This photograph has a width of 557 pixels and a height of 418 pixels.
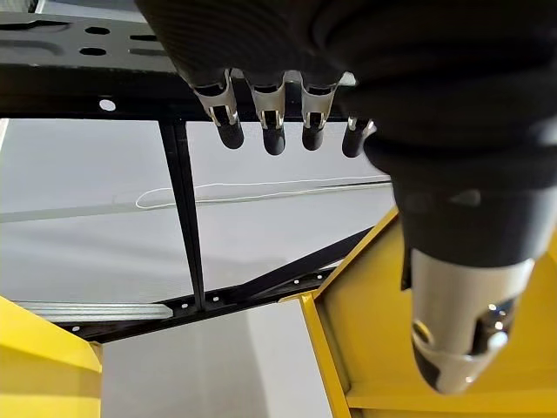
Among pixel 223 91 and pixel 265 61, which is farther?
pixel 223 91

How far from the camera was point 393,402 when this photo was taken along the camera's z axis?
319mm

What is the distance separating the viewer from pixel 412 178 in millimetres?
61

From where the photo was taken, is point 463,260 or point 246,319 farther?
point 246,319

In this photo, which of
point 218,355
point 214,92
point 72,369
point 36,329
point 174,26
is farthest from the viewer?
point 218,355

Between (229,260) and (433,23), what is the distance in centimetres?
79.4

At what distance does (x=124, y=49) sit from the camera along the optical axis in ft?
0.49

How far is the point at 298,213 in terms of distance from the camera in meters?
0.95

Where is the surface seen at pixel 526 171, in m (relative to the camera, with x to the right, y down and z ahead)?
(0.045, -0.010, 0.051)

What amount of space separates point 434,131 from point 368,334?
14.70 inches

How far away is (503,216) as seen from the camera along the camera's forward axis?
0.06 metres

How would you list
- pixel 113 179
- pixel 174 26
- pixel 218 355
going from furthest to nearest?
pixel 113 179, pixel 218 355, pixel 174 26

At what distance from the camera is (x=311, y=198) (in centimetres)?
100.5

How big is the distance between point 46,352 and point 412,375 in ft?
1.23

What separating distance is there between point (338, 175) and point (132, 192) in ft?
2.39

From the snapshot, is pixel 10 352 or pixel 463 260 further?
pixel 10 352

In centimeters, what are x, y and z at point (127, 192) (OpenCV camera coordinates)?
(-47.3, -9.9, 82.5)

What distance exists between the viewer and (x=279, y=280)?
0.43 meters

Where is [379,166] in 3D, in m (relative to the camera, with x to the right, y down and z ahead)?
(0.024, -0.015, 0.069)

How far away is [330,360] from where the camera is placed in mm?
421

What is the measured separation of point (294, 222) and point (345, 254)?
0.54 metres

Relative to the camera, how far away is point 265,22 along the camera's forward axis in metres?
0.07

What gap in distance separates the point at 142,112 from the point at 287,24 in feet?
0.37
